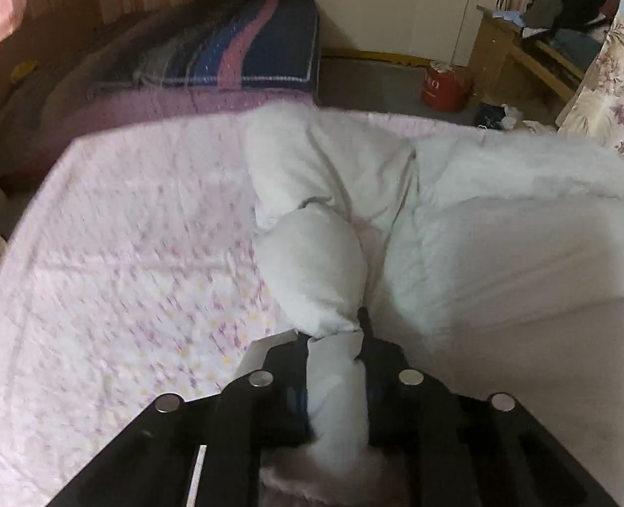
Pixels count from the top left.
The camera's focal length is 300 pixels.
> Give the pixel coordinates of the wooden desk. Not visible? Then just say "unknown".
[516, 46]
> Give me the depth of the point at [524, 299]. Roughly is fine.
5 inches
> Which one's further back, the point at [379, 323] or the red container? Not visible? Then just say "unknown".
the red container
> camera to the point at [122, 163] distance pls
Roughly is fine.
10 inches
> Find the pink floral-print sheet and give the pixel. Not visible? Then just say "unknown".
[132, 247]
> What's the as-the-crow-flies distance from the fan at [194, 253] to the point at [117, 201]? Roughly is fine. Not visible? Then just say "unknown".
unknown
